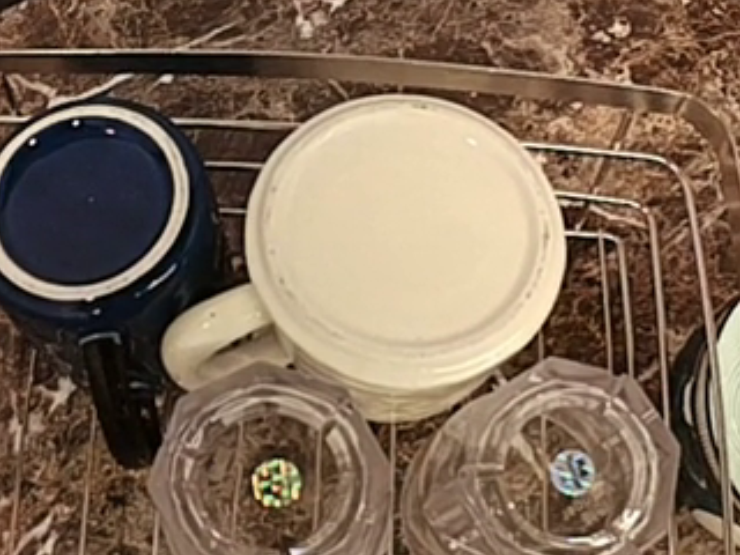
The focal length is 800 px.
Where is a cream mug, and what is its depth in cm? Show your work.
Pixel: (405, 250)
Edge pixels: (251, 202), (509, 356)
Size in pixels = sqrt((509 - 251)^2 + (356 - 202)^2) = 300 px
Real size ≈ 9.2 cm
Depth = focal length * real size / size in pixels = 800 * 9.2 / 300 = 24.5 cm
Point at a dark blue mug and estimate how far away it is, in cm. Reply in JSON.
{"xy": [86, 216], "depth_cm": 23.9}
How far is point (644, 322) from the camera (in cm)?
35.8
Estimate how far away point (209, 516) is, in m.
0.206
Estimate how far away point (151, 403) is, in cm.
25.8
